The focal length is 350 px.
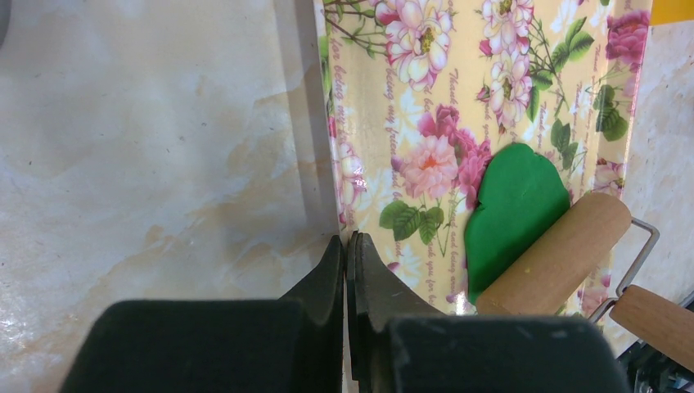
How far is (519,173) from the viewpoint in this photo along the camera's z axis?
193 mm

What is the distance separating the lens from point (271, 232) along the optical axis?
5.46 inches

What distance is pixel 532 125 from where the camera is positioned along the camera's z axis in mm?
196

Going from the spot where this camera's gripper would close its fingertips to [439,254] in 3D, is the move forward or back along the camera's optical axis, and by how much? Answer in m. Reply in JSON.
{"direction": "forward", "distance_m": 0.032}

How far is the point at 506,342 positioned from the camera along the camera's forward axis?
1.26 inches

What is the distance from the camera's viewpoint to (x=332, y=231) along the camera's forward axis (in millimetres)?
153

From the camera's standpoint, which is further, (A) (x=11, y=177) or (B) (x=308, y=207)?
(B) (x=308, y=207)

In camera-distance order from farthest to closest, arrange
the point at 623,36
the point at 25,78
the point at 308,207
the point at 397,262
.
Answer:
the point at 623,36 > the point at 397,262 > the point at 308,207 > the point at 25,78

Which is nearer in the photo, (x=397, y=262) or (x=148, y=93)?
(x=148, y=93)

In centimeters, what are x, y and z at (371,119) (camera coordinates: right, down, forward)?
(0.8, -3.2, 14.6)

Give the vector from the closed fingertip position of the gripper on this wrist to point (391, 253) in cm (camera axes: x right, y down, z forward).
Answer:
(1.8, 0.7, 1.7)

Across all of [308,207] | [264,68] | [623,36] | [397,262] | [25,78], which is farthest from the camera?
[623,36]

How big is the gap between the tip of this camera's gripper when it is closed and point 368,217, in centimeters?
1.4

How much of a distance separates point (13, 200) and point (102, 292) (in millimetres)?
37

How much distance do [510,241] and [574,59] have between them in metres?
0.11

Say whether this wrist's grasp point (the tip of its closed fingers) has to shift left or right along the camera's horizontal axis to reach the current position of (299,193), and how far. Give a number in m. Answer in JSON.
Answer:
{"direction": "left", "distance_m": 0.021}

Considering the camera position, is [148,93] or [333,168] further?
[333,168]

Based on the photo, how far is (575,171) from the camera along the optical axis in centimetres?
22.8

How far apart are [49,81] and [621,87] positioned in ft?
0.94

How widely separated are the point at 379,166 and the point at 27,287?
0.12 metres

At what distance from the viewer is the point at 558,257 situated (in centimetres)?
19.0

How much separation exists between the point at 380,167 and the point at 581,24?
0.500 ft

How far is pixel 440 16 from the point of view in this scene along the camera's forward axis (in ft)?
0.49

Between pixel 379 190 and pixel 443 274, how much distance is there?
0.212ft

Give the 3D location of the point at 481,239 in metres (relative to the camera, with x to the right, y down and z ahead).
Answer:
(0.069, 0.023, 0.190)

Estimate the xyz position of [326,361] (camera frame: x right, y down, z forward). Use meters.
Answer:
(-0.004, 0.024, 0.051)

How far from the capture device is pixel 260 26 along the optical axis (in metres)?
0.12
